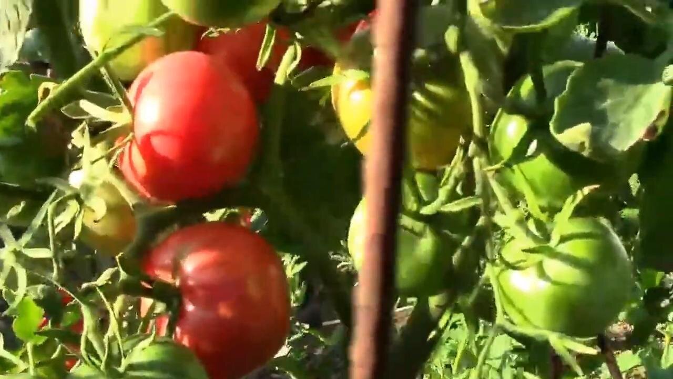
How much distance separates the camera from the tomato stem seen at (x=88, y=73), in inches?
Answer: 24.6 inches
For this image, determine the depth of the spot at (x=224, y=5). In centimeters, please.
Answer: 59.4 centimeters
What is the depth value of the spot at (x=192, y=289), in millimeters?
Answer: 662 millimeters
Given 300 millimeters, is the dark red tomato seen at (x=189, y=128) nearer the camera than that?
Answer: no
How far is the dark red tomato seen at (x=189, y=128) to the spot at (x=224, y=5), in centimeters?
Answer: 8.2 centimeters
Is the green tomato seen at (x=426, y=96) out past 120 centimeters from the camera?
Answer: no
